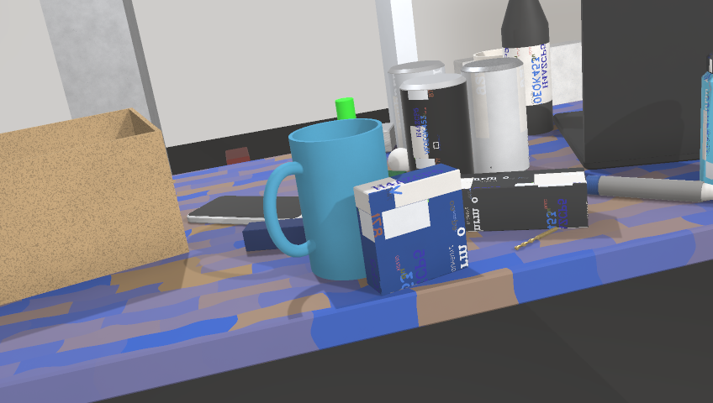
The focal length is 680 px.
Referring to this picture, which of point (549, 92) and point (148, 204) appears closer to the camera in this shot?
point (148, 204)

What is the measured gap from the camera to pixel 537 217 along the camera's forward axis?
0.581m

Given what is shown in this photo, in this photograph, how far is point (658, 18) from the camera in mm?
648

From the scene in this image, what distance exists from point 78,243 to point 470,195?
351 millimetres

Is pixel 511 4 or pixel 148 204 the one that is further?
pixel 511 4

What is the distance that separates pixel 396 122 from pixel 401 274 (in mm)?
413

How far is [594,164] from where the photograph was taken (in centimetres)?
71.7

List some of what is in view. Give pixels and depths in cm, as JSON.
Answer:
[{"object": "can", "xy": [498, 114], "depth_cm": 70.7}, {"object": "marker", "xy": [649, 188], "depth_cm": 60.8}, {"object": "phone", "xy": [243, 210], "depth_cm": 72.7}]

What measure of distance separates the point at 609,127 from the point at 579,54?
224.2cm

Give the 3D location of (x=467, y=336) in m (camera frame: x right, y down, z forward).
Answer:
(0.311, 0.380, 1.907)

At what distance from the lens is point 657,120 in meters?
0.689

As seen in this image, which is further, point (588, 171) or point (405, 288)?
point (588, 171)

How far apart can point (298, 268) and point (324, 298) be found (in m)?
0.070

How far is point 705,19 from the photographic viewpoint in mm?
644

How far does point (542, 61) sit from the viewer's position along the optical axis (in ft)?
2.836

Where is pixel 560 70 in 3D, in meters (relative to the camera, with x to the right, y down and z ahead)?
(0.836, -0.536, 2.779)

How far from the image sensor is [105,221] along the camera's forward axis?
0.613 meters

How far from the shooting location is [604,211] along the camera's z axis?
0.603 meters
